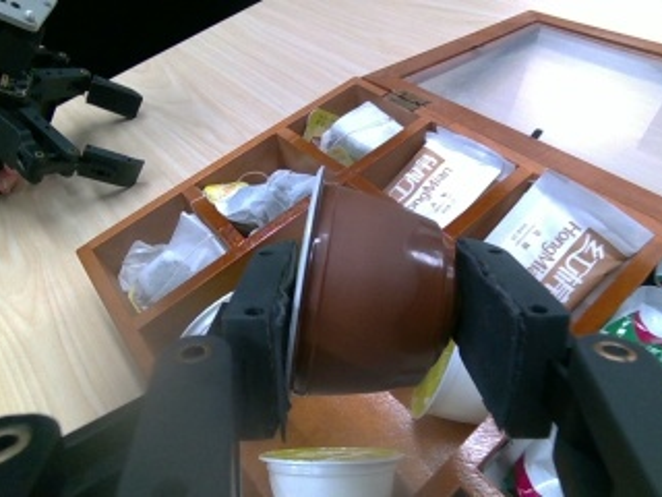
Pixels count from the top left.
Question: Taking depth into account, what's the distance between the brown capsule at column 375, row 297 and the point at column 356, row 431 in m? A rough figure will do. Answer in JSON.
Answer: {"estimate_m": 0.13}

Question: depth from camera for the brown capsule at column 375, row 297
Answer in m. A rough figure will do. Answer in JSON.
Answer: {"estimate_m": 0.09}

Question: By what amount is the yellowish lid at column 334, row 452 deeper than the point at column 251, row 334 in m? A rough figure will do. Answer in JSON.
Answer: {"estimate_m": 0.08}

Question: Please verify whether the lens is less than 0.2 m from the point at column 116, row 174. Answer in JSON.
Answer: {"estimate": false}

